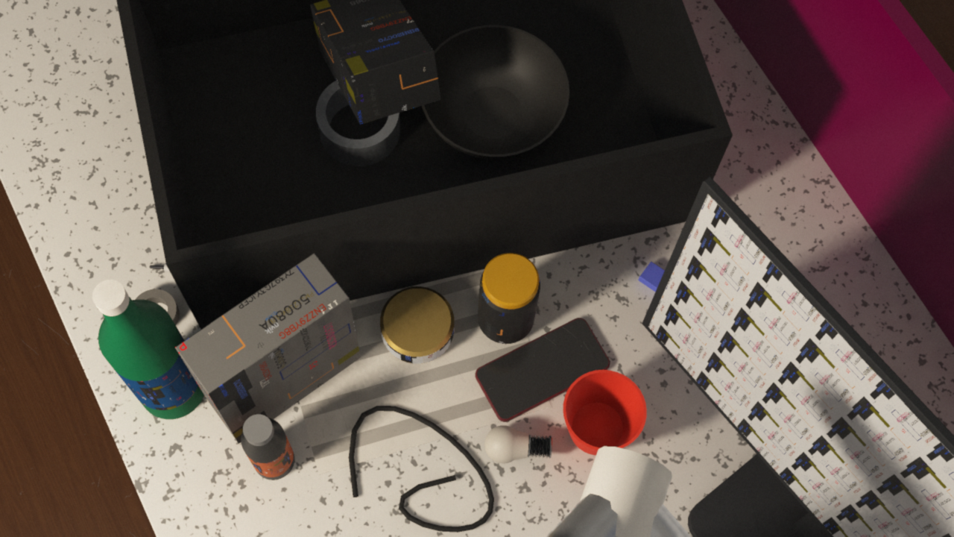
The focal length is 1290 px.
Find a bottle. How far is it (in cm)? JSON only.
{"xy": [267, 447], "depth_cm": 133.5}
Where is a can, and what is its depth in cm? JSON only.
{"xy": [417, 324], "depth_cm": 147.1}
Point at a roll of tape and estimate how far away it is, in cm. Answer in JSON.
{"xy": [350, 147], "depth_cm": 153.5}
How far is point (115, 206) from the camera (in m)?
1.555
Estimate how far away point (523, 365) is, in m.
1.484
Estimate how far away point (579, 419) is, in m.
1.467
